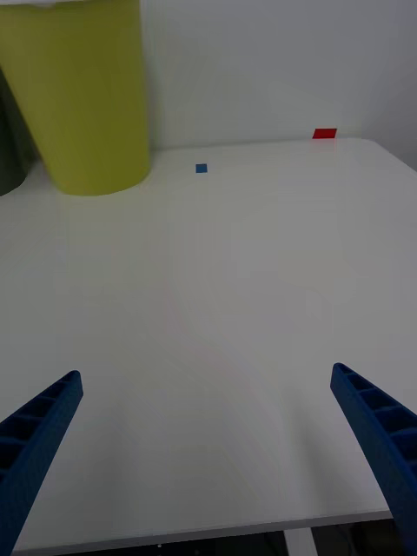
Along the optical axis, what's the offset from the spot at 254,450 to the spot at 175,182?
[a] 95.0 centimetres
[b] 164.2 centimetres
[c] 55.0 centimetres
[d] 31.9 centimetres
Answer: d
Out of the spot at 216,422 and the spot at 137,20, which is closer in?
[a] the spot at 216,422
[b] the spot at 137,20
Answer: a
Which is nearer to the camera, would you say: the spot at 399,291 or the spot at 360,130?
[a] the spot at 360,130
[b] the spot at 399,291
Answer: b
